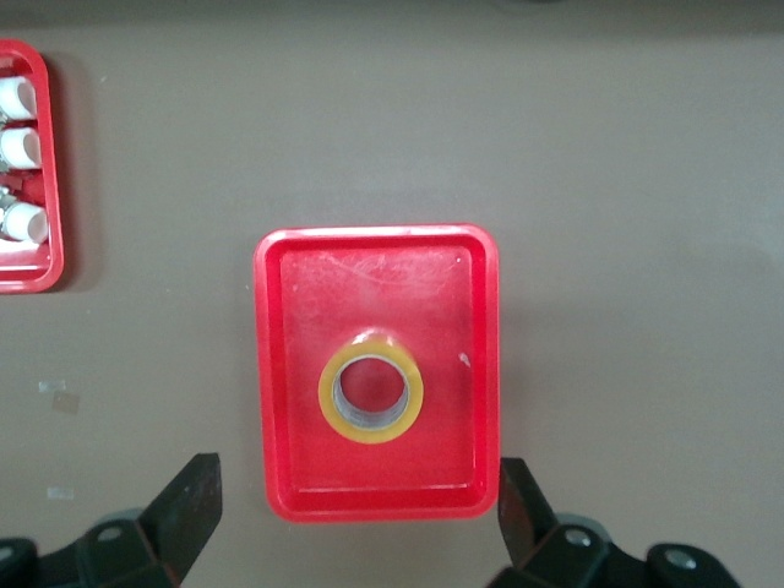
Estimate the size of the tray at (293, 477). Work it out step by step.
Real size ≈ 32.9 cm
Edges: (374, 228), (383, 520)
Apparent size = sqrt((383 - 374)^2 + (520 - 228)^2) = 292 px
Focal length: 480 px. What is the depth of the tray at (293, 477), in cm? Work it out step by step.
Depth = focal length * real size / apparent size = 480 * 32.9 / 292 = 54.1 cm
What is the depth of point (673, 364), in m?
0.55
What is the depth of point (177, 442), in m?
0.56
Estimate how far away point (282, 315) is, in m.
0.55
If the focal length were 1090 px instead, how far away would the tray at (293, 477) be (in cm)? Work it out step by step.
Depth = focal length * real size / apparent size = 1090 * 32.9 / 292 = 122.8 cm
